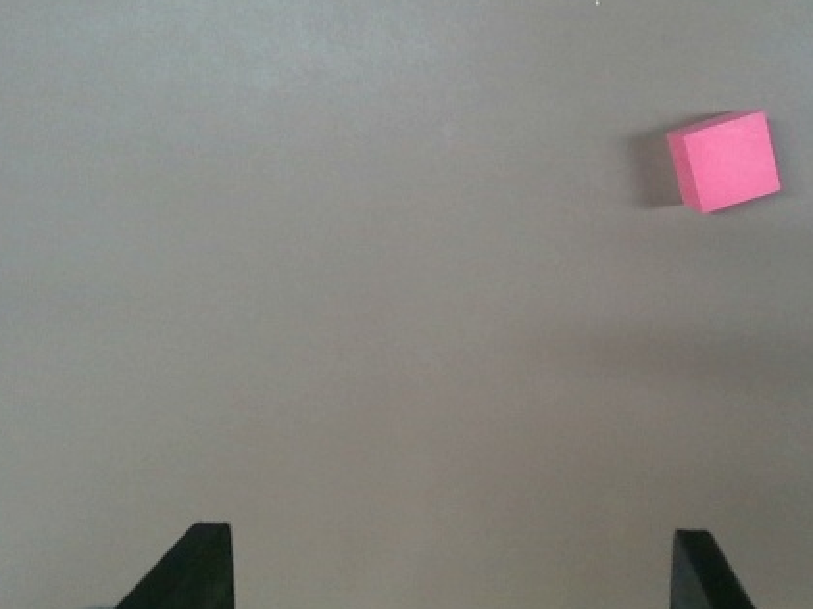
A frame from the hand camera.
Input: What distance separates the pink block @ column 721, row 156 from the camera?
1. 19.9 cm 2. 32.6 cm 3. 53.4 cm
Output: 3
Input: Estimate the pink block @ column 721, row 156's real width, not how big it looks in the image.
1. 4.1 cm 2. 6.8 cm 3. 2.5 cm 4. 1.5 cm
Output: 2
